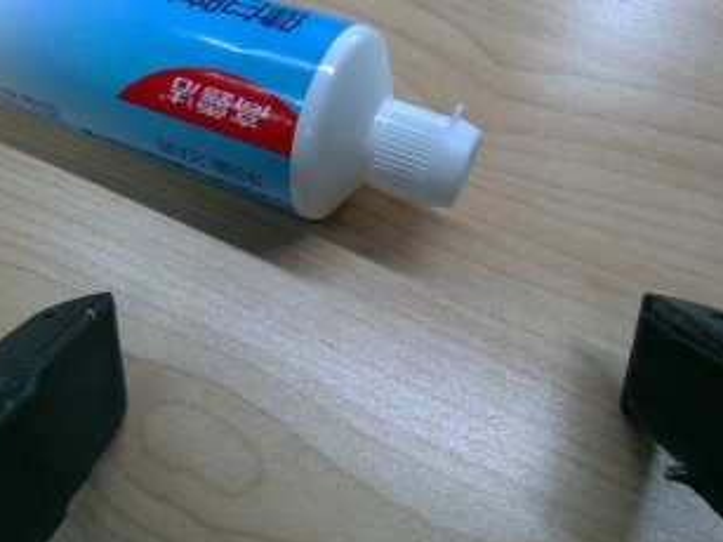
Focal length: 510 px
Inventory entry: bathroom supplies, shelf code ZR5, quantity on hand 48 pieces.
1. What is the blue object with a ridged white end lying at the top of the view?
A tube of toothpaste
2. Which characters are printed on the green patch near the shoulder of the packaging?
The patch is red, not green
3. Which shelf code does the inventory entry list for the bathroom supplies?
The entry lists shelf code ZR5.
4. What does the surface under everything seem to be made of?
It seems to be made of wood or a wood-grain laminate.
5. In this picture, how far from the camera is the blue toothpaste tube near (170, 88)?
Around 9.4 cm
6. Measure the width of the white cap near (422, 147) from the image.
Around 1.9 cm
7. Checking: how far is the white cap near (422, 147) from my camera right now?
Around 9.1 cm
